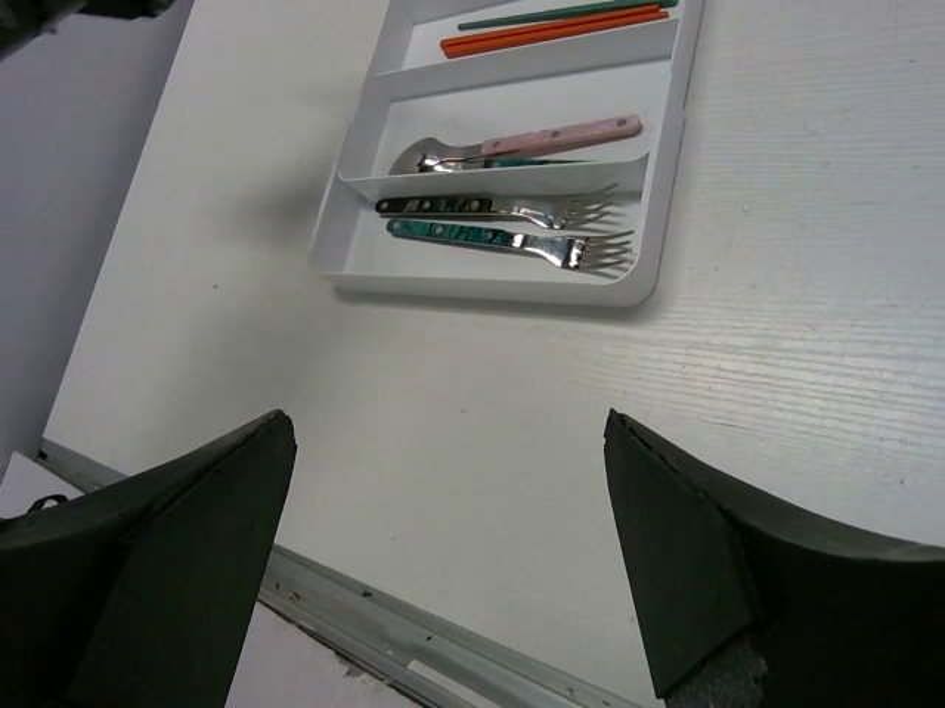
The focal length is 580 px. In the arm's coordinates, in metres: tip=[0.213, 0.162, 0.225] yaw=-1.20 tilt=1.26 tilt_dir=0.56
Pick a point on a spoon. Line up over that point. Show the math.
Spoon: pixel (428, 155)
Spot straight below the gripper: (655, 498)
Error right in the image ≈ -0.145 m
Error up in the image ≈ 0.272 m
Image right, in the arm's axes = (cos(yaw), sin(yaw)) = (cos(-1.20), sin(-1.20)) = (0.362, -0.932)
Image up, in the arm's axes = (-sin(yaw), cos(yaw)) = (0.932, 0.362)
Move = error right × image right + error up × image up = -0.145 × (0.362, -0.932) + 0.272 × (0.932, 0.362) = (0.201, 0.234) m
Goal = tip + move = (0.213, 0.162) + (0.201, 0.234) = (0.414, 0.396) m
Length of the move = √(0.201² + 0.234²) = 0.308 m
Lined up already (within 0.02 m)? 0.308 ≥ 0.02, so no
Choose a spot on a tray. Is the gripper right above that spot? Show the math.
Tray: pixel (628, 70)
Spot straight below the gripper: (655, 498)
Error right in the image ≈ 0.013 m (measured in the arm's xy plane; from this camera angle, the point appears left of the landing spot)
Error up in the image ≈ 0.290 m
Image right, in the arm's axes = (cos(yaw), sin(yaw)) = (cos(-1.20), sin(-1.20)) = (0.362, -0.932)
Image up, in the arm's axes = (-sin(yaw), cos(yaw)) = (0.932, 0.362)
Move = error right × image right + error up × image up = 0.013 × (0.362, -0.932) + 0.290 × (0.932, 0.362) = (0.275, 0.093) m
Goal = tip + move = (0.213, 0.162) + (0.275, 0.093) = (0.488, 0.255) m
Length of the move = √(0.275² + 0.093²) = 0.290 m
Lined up (within 0.02 m)? 0.290 ≥ 0.02, so no
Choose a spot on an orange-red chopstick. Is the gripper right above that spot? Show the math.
Orange-red chopstick: pixel (488, 37)
Spot straight below the gripper: (655, 498)
Error right in the image ≈ -0.095 m
Error up in the image ≈ 0.375 m
Image right, in the arm's axes = (cos(yaw), sin(yaw)) = (cos(-1.20), sin(-1.20)) = (0.362, -0.932)
Image up, in the arm's axes = (-sin(yaw), cos(yaw)) = (0.932, 0.362)
Move = error right × image right + error up × image up = -0.095 × (0.362, -0.932) + 0.375 × (0.932, 0.362) = (0.315, 0.224) m
Goal = tip + move = (0.213, 0.162) + (0.315, 0.224) = (0.528, 0.386) m
Length of the move = √(0.315² + 0.224²) = 0.387 m
Lined up (within 0.02 m)? 0.387 ≥ 0.02, so no
